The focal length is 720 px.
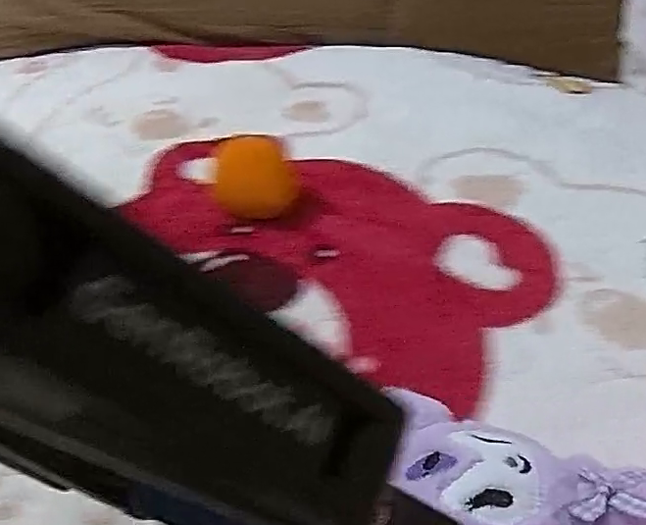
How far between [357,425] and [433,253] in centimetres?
24.5

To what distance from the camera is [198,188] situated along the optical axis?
387 mm

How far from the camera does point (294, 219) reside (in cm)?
35.0

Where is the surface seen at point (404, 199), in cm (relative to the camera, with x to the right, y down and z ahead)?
(4.0, -3.2, 36.1)

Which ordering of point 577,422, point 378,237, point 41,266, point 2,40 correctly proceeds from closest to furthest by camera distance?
point 41,266 → point 577,422 → point 378,237 → point 2,40

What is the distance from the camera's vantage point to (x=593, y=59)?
46.7 centimetres

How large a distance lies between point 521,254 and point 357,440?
0.831 ft

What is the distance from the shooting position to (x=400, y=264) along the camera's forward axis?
0.318 meters

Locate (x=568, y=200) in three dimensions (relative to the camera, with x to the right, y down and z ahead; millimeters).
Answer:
(121, -35, 353)

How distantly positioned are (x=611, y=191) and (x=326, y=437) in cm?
31.6

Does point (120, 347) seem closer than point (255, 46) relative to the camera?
Yes

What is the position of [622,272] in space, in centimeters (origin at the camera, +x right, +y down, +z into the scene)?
(13.3, 0.0, 30.9)

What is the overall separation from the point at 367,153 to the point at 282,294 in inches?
5.03

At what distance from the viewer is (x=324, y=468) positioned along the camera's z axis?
82 millimetres

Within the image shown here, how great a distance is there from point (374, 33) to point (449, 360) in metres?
0.313

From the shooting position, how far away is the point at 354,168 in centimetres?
38.7

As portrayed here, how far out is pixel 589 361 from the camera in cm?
26.6

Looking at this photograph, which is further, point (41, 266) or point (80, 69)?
point (80, 69)

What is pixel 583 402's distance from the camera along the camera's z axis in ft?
0.816

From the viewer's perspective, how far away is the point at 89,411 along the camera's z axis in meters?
0.072

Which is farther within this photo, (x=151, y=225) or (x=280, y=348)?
(x=151, y=225)

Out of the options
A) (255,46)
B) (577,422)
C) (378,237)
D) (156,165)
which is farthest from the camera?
(255,46)

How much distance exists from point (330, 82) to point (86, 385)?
0.428m
